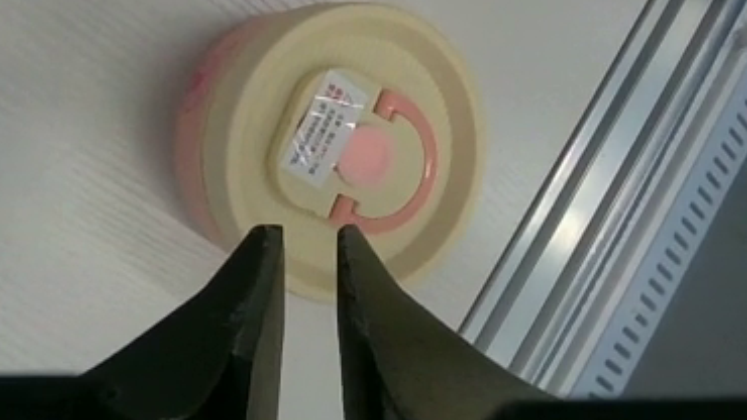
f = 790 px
<question>How far is the pink handle at <394, 103> from the end effector fingertips in cm? No need to be exact. Answer in a sentence.</question>
<answer>I'd put it at 16 cm.</answer>
